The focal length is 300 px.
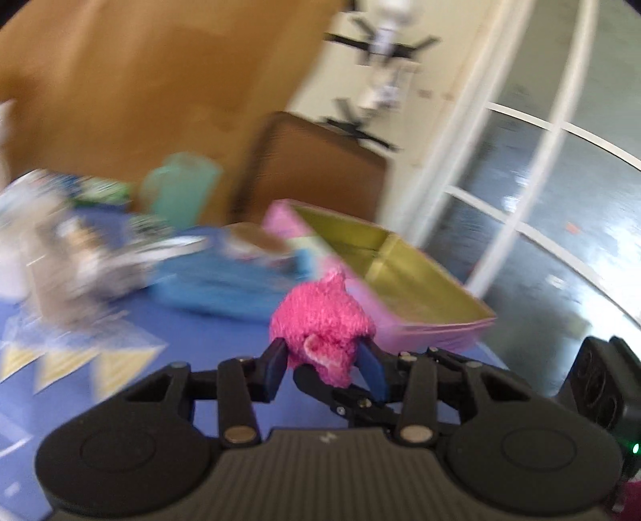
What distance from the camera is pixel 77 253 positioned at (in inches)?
7.02

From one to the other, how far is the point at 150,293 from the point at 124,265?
0.04 m

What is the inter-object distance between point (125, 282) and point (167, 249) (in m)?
0.08

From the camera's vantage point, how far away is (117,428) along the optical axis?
5.1 cm

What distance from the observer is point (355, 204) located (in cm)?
66.6

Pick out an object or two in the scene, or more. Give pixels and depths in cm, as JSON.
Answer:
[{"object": "blue plastic case", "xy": [224, 285], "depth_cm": 25.0}, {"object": "open pink tin", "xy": [401, 277], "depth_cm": 62.4}]

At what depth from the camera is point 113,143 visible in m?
0.36

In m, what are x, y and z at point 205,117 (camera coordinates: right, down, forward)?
(-0.207, -0.266, 0.424)

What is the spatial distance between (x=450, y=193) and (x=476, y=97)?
0.30 m

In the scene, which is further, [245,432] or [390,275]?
[390,275]

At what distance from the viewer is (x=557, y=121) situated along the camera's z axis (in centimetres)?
47.6

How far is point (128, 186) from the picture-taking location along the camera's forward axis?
0.37 metres

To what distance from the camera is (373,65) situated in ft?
1.70

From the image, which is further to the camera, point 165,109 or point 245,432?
point 165,109

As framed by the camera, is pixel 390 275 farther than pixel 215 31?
Yes

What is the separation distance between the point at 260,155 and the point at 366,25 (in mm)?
366

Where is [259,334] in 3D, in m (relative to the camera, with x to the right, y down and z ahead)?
(-0.066, 0.056, 0.277)

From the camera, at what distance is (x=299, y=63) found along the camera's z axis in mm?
439
